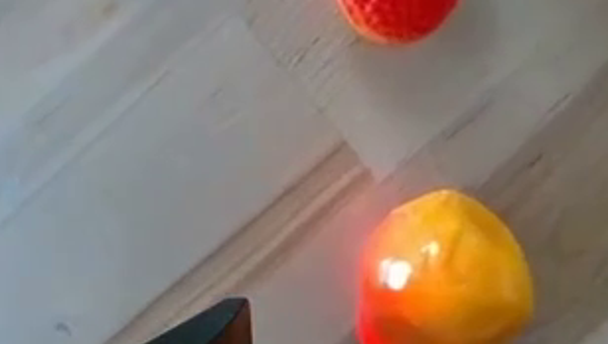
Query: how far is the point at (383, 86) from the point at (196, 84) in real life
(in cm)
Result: roughly 3.6 cm
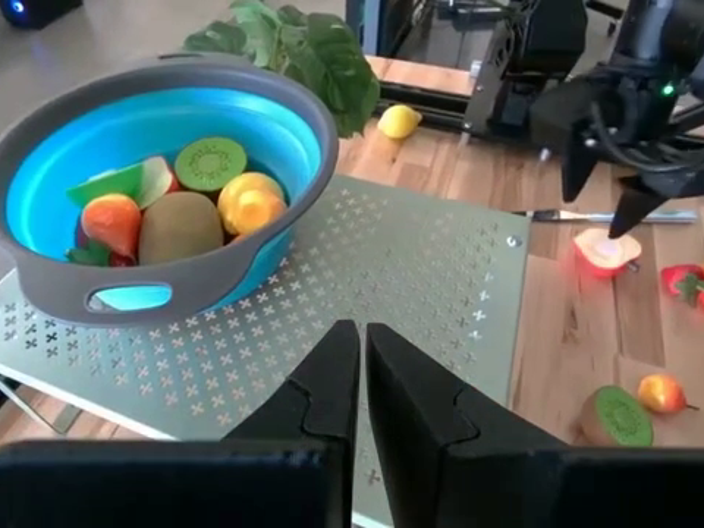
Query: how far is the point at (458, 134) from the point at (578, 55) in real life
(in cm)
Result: roughly 17.1 cm
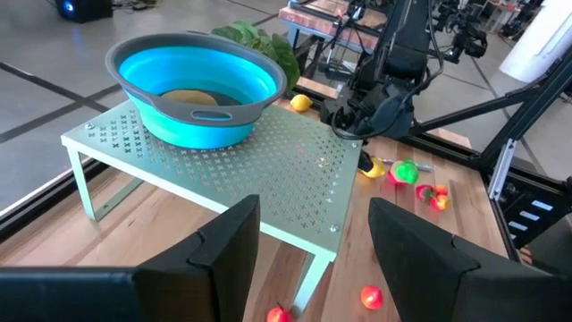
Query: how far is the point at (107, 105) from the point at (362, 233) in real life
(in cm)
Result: roughly 207.6 cm
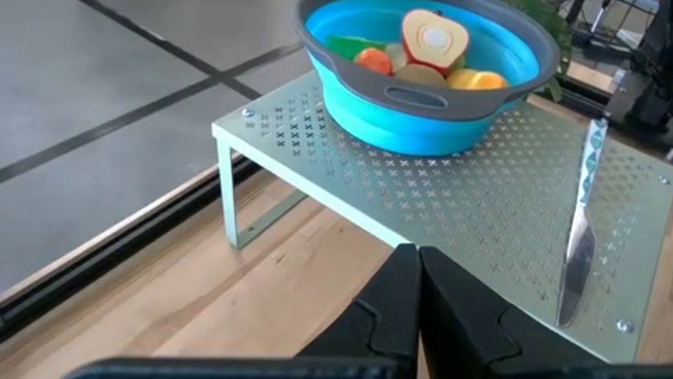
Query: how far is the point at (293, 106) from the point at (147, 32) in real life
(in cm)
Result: roughly 252.4 cm
